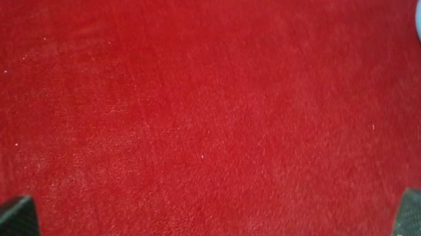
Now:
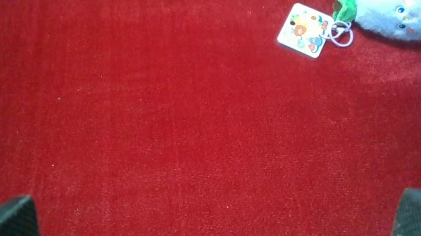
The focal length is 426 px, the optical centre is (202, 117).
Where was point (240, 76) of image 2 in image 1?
[194, 14]
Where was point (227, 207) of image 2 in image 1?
[201, 157]
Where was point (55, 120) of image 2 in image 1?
[7, 96]
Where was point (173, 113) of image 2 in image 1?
[130, 67]
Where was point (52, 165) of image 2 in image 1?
[16, 144]
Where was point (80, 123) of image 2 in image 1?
[35, 95]
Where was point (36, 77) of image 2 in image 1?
out of view
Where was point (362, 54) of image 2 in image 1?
out of view
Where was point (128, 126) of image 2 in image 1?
[86, 90]
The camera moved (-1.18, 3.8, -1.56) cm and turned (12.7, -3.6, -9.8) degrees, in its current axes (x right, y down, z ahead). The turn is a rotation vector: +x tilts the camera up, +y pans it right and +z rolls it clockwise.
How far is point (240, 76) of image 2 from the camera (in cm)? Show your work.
Match in image 1: (194, 14)
Lens distortion: small
With the camera's turn undone = (194, 14) rotated by (-12.7, 3.6, 9.8) degrees = (230, 112)
Disparity in y = 112 − 76 = 36 px
Pixels from centre = 112 − 117 = -5 px
Depth = (focal length × move down − pixels from centre × move ahead) / disparity = (426 × 3.8 − (-5) × (-1.56)) / 36 = (1618.8 − 7.8) / 36 = 1611 / 36 = 44.8 cm
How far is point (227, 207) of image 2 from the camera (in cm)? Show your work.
Match in image 1: (201, 157)
Lens distortion: small
With the camera's turn undone = (201, 157) rotated by (-12.7, 3.6, 9.8) degrees = (213, 257)
Disparity in y = 257 − 207 = 50 px
Pixels from centre = 257 − 117 = 140 px
Depth = (focal length × move down − pixels from centre × move ahead) / disparity = (426 × 3.8 − 140 × (-1.56)) / 50 = (1618.8 − (-218.4)) / 50 = 1837.2 / 50 = 36.7 cm
